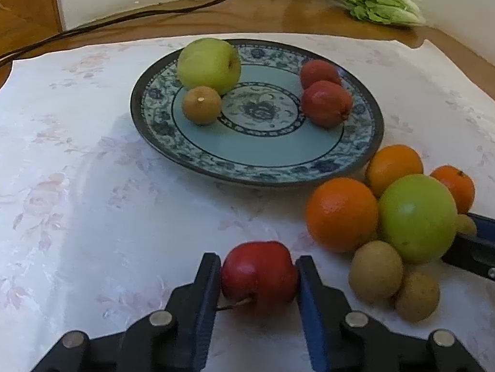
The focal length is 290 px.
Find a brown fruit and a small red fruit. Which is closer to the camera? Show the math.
Brown fruit: at (201, 105), depth ≈ 17.0 cm
Small red fruit: at (260, 277), depth ≈ 10.2 cm
Depths: 10.2 < 17.0
Closer: small red fruit
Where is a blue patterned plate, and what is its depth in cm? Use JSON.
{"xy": [267, 174], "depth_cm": 16.0}
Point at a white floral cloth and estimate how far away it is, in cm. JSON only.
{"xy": [51, 195], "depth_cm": 14.2}
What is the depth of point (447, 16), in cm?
50.8
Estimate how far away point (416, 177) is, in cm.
13.0
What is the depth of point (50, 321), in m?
0.100
